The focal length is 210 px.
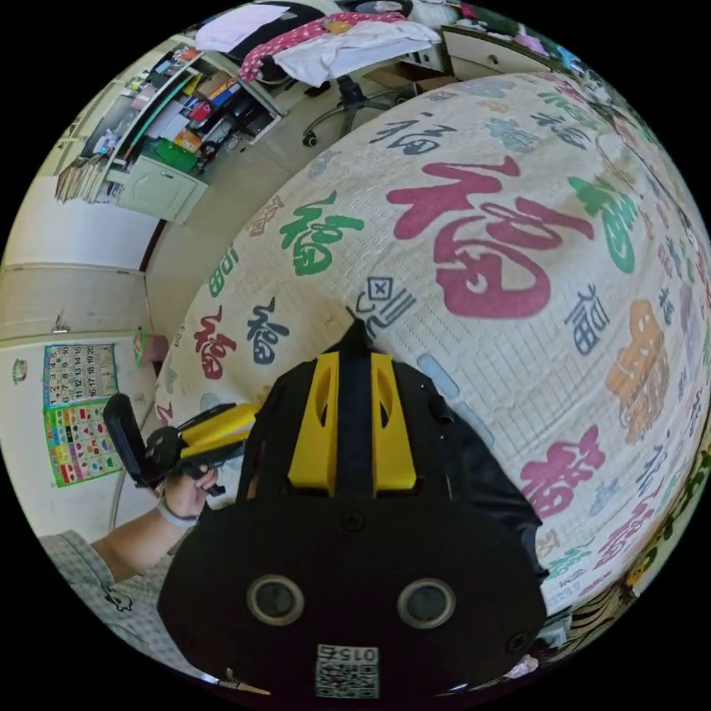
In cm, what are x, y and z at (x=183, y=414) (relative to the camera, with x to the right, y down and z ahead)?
(-36.8, 11.1, 34.5)

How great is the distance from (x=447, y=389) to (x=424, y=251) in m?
0.13

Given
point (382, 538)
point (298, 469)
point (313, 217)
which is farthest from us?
point (313, 217)

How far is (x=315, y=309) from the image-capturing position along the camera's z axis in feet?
0.74

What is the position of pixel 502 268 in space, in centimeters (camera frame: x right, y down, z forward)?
(13.7, -8.7, 15.5)

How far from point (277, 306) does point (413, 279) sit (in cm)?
16.4

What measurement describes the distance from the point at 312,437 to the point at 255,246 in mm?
293

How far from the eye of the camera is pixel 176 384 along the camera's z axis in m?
0.34

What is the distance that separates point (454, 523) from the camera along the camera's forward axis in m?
0.04

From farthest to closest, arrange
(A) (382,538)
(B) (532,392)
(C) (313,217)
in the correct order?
(C) (313,217) > (B) (532,392) > (A) (382,538)

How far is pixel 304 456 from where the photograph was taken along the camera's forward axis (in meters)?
0.07

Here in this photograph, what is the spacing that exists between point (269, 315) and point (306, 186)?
0.618ft

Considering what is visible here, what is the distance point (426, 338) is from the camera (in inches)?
7.38

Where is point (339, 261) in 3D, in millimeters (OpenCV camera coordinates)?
(-18, -109, 212)

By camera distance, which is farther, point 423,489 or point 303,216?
point 303,216

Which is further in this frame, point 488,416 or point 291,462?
point 488,416

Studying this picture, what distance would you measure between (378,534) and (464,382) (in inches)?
6.63

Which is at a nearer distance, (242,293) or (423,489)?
(423,489)

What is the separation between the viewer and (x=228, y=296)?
27.5cm

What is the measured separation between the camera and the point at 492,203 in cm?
15.0

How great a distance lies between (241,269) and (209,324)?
0.11 metres

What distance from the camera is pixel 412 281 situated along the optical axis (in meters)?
0.19

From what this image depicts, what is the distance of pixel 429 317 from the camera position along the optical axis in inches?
7.28
